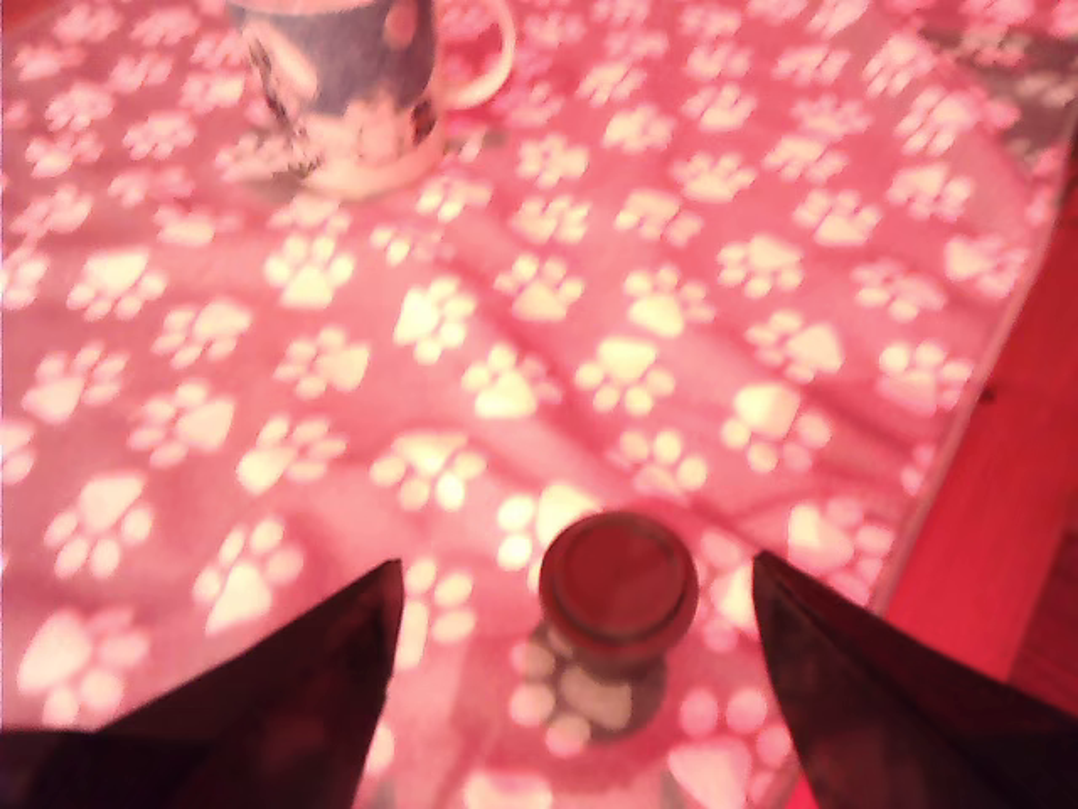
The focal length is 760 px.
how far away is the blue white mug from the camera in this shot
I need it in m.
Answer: About 0.287 m from the camera.
